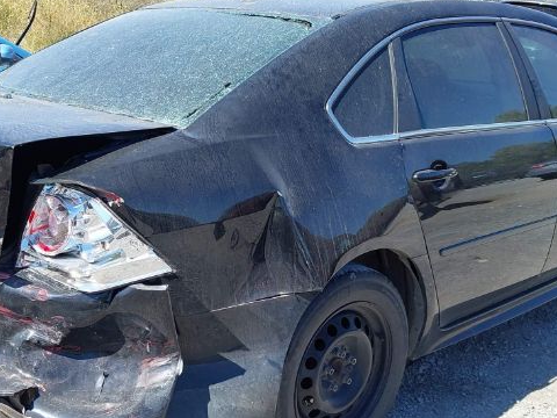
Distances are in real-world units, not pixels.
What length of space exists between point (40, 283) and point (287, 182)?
85 cm

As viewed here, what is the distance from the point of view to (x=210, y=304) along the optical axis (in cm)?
236

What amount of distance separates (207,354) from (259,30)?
1.37 metres

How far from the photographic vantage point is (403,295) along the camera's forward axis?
319 centimetres

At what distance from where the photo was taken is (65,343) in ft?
7.33

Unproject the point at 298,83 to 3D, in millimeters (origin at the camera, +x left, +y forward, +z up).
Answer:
(-72, 2805, 447)

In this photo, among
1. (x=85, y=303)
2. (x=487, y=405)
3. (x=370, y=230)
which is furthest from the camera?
(x=487, y=405)

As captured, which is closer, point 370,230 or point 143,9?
point 370,230

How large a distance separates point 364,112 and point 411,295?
2.54ft

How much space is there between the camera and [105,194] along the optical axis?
2.20 meters

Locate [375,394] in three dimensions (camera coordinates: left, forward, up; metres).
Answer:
(-0.38, 3.11, -0.74)

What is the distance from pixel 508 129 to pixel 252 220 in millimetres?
1631

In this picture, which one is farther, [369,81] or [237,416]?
[369,81]

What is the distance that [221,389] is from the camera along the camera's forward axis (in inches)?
94.8

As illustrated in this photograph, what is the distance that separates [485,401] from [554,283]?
0.82 meters

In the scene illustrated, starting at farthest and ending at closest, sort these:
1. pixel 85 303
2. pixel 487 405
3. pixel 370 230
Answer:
1. pixel 487 405
2. pixel 370 230
3. pixel 85 303

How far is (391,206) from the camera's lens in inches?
115

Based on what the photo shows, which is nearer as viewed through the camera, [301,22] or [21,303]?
[21,303]

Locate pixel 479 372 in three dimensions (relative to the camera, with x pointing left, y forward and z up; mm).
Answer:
(-994, 3881, -806)

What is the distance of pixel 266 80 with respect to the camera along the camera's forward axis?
8.99 feet

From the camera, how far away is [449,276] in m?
3.28

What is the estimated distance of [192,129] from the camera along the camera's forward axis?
2501 millimetres

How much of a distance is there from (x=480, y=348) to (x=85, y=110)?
8.16ft
